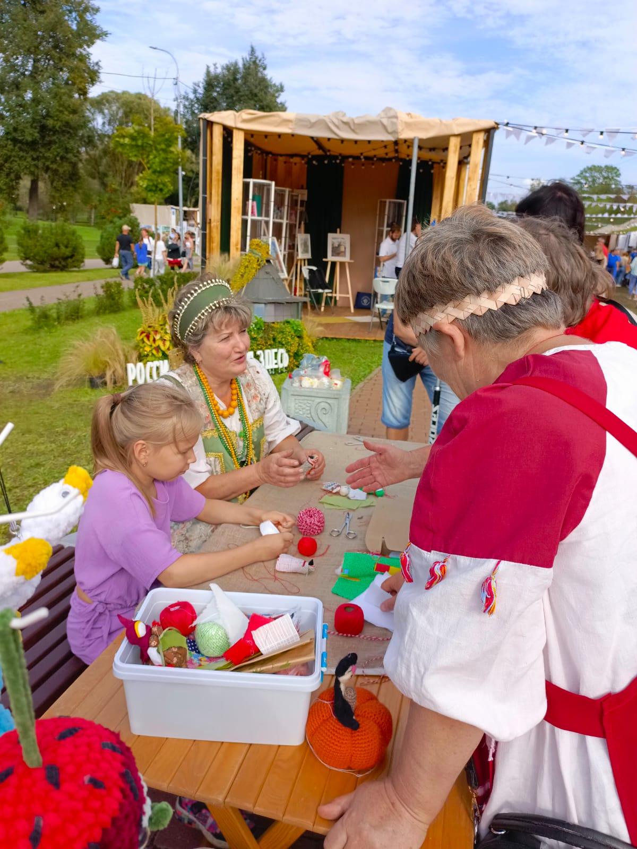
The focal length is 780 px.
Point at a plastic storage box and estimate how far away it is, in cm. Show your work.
Location: (220, 688)
Edges: (125, 690), (322, 675)
Size in pixels = sqrt((322 - 125)^2 + (690 - 675)^2) = 198 px
Actual size: about 32.2 cm
Depth = focal length * actual size / size in pixels = 780 * 32.2 / 198 = 126.8 cm
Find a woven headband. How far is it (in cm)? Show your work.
Location: (479, 303)
Edges: (411, 325), (545, 279)
Size in pixels = sqrt((545 - 411)^2 + (325 - 279)^2) = 142 px
Actual size: about 21.1 cm
Depth = focal length * actual size / size in pixels = 780 * 21.1 / 142 = 115.9 cm
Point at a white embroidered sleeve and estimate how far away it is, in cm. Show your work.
Location: (473, 643)
Edges: (432, 552), (514, 737)
Size in pixels = sqrt((514 - 432)^2 + (737 - 552)^2) = 202 px
Actual size: about 27.0 cm
Depth = focal length * actual size / size in pixels = 780 * 27.0 / 202 = 104.3 cm
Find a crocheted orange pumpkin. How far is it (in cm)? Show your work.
Location: (348, 724)
Edges: (343, 658), (354, 770)
Size in pixels = sqrt((354 - 343)^2 + (770 - 658)^2) = 113 px
Actual size: about 18.2 cm
Depth = focal length * actual size / size in pixels = 780 * 18.2 / 113 = 125.6 cm
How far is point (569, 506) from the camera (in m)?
1.011
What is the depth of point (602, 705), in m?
1.101
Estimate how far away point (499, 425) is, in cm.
101.6
